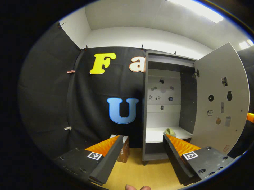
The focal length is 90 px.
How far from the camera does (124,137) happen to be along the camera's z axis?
2.053ft

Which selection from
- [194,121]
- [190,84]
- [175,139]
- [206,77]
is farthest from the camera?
[190,84]

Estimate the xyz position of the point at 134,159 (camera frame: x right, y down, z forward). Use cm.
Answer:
(2.7, 67.7, 56.4)

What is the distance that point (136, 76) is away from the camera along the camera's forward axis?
35.74 inches

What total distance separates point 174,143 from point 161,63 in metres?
0.568

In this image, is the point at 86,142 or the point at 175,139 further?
the point at 86,142

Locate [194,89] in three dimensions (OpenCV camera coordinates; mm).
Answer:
(496, -48, 478)

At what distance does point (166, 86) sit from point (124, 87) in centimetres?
43.3

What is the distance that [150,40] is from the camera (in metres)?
0.998

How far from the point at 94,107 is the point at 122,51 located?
2.694 feet

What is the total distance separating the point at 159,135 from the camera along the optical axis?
51.9cm

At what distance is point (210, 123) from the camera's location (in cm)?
25.3

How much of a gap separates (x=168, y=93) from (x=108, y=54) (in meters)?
0.867

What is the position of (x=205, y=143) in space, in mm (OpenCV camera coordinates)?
(422, 321, 241)

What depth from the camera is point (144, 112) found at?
444 millimetres

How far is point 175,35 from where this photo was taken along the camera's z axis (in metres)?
0.995

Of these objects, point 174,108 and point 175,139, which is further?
point 174,108

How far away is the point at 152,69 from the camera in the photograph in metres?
0.784

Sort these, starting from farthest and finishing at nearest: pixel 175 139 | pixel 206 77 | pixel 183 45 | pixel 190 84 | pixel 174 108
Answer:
pixel 183 45 > pixel 174 108 > pixel 190 84 > pixel 206 77 > pixel 175 139

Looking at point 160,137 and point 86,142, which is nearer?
point 160,137

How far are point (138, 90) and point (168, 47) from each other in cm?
91.2

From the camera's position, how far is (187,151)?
0.207 feet

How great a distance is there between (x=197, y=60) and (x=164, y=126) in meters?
0.727
